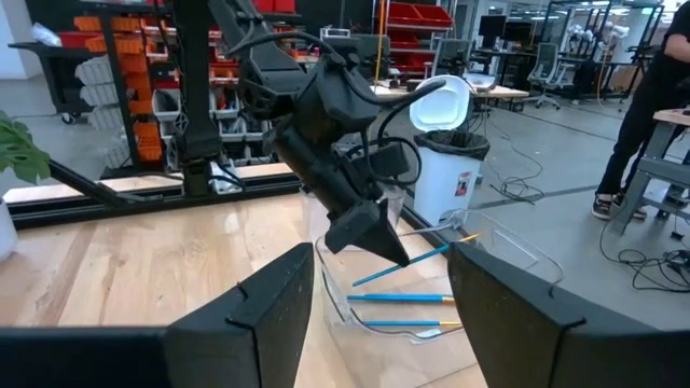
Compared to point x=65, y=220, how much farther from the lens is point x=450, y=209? 166.5 cm behind.
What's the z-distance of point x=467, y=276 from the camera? It's about 9.2 cm away.
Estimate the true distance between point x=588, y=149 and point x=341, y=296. Roughly 467.3 cm in a straight line.
